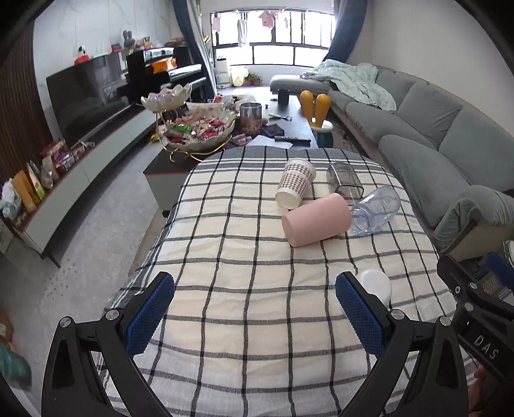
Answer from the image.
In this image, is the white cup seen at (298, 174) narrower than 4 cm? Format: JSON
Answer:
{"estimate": false}
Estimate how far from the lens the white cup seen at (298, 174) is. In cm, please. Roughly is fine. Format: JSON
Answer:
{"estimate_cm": 39}
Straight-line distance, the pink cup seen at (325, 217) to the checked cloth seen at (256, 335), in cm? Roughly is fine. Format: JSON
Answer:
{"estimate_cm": 21}
